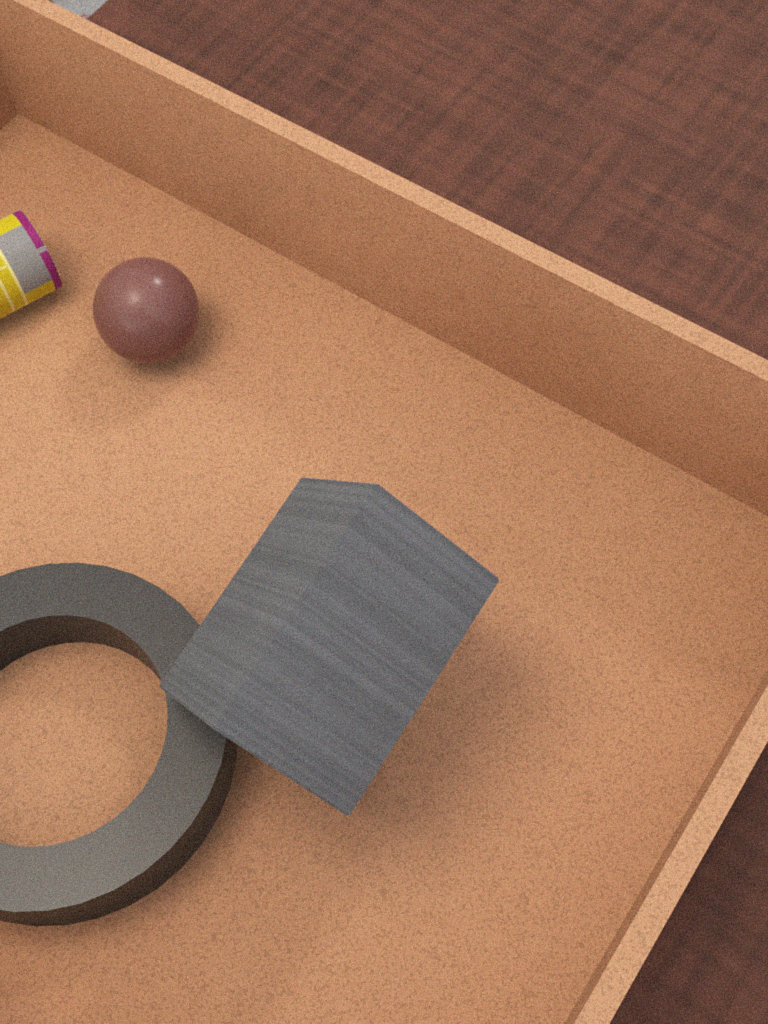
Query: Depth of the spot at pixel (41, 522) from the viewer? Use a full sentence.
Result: The range from the camera to the spot at pixel (41, 522) is 469mm.
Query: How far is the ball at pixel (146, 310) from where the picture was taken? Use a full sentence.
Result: The depth of the ball at pixel (146, 310) is 468mm.
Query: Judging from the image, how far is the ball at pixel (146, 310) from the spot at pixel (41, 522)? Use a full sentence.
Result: distance from the ball at pixel (146, 310) to the spot at pixel (41, 522) is roughly 86mm
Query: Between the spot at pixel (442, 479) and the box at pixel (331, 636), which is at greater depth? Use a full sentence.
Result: For the spot at pixel (442, 479) versus the box at pixel (331, 636), the deeper object is the spot at pixel (442, 479).
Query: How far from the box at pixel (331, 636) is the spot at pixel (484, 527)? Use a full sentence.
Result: The real-world distance between the spot at pixel (484, 527) and the box at pixel (331, 636) is approximately 122mm.
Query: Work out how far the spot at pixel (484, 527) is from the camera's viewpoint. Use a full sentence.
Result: The spot at pixel (484, 527) is at a depth of 463mm.
